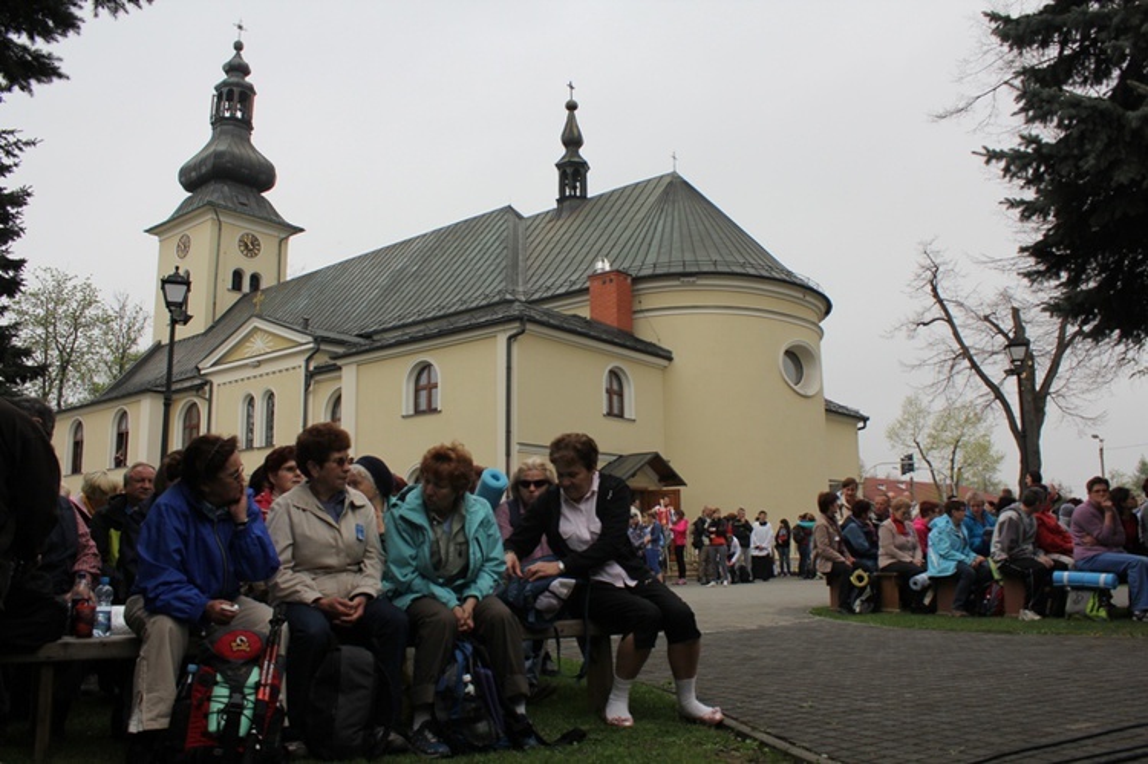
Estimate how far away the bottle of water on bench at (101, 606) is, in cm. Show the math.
Opposite edges: (104, 576), (102, 636)
Actual size ≈ 34.7 cm
Size in the image = √((104 − 102)² + (636 − 576)²) = 60 px
Focal length ≈ 960 px
Distance from the camera = focal length × actual size / size in the image = 960 × 34.7 / 60 = 555.2 cm
